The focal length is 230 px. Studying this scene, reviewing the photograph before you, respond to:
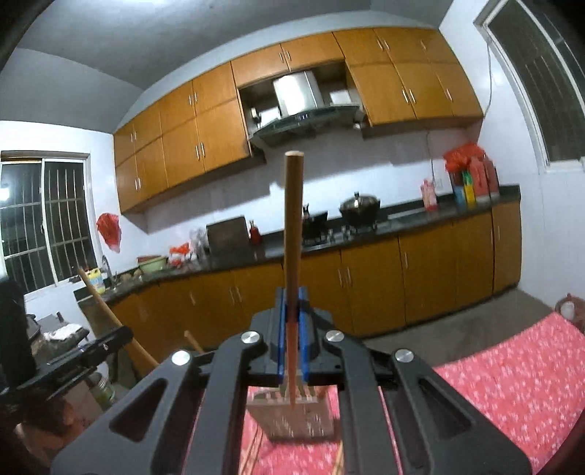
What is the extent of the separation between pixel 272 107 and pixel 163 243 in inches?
73.81

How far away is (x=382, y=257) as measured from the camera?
1.32 metres

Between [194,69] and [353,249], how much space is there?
2148 mm

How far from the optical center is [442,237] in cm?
122.5

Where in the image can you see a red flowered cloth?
(511, 384)

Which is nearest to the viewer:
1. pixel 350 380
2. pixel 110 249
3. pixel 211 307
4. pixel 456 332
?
pixel 350 380

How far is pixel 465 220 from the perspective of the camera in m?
1.18

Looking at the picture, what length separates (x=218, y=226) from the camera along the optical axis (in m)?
2.06

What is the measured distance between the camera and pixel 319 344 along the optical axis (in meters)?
0.08

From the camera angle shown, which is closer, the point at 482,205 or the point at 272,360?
the point at 272,360

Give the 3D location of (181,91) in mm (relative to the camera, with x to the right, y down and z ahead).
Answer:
(-1023, -1366, 1575)

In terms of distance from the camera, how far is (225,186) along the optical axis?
6.712 feet

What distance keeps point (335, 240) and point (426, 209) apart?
2.972 feet

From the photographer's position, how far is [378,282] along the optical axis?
4.431 ft

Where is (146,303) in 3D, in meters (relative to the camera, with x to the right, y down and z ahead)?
(-1.176, 0.527, 1.491)

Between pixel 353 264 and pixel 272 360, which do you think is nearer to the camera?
pixel 272 360

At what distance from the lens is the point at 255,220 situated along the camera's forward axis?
203.1 centimetres

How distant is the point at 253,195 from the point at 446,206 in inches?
66.25
